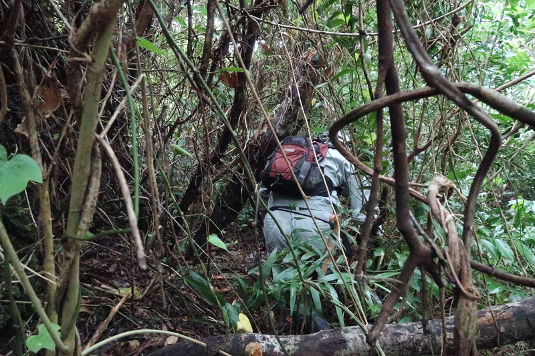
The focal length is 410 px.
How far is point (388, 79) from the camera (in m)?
0.832
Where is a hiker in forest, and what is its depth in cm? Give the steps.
Position in the image: (313, 188)
Edges: (299, 240), (318, 140)
Apparent size = sqrt((318 - 299)^2 + (240 - 140)^2) = 102 px
Actual size: about 59.9 cm
Depth = focal length * actual size / apparent size = 410 * 59.9 / 102 = 240.8 cm
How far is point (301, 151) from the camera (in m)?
2.459
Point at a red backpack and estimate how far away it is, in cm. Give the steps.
Position in the image: (299, 167)
Edges: (260, 173), (322, 167)
Apparent size = sqrt((322 - 260)^2 + (173 - 167)^2) = 62 px
Actual size: about 36.6 cm
Depth = focal length * actual size / apparent size = 410 * 36.6 / 62 = 242.0 cm
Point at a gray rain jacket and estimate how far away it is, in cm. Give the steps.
Position in the image: (316, 207)
Edges: (265, 243), (355, 176)
Apparent size = sqrt((355 - 265)^2 + (243 - 176)^2) = 112 px
Actual size: about 65.8 cm
Depth = focal length * actual size / apparent size = 410 * 65.8 / 112 = 240.9 cm
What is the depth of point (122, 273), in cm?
204.9
